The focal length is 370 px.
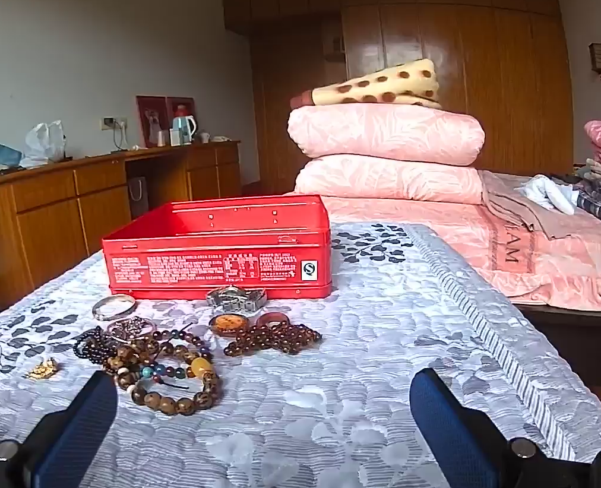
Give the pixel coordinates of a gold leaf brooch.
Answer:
(44, 369)

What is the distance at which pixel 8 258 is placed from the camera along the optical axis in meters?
1.382

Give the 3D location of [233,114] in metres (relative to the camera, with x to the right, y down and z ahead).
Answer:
(-0.740, -1.483, 3.936)

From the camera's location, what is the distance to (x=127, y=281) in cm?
36.0

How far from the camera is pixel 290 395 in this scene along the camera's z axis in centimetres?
21.7

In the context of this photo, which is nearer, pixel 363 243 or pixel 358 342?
pixel 358 342

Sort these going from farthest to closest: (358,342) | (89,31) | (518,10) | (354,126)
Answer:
(518,10), (89,31), (354,126), (358,342)

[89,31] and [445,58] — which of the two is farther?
[445,58]

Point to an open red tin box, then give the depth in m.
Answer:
(218, 253), 0.350 m

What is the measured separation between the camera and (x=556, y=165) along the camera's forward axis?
9.616 ft

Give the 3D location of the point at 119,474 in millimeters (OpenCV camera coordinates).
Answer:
(-91, 118, 143)

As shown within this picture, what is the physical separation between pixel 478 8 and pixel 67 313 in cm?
401.7

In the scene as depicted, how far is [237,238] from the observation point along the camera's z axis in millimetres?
346

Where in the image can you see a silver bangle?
[113, 307]

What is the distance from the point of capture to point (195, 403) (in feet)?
0.657

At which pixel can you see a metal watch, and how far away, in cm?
[237,298], 33.6 cm

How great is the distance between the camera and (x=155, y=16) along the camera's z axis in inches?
102.50

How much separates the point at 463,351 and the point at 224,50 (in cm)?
423.4

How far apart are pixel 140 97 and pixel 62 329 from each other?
2.817m

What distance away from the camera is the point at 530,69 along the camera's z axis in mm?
2773

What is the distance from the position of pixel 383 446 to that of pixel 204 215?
47.2 centimetres
